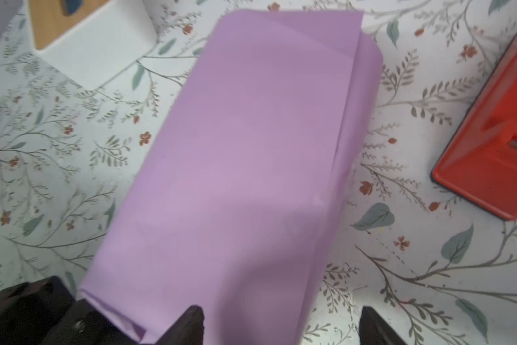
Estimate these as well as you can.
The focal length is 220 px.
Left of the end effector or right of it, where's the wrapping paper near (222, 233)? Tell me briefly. The wrapping paper near (222, 233)? left.
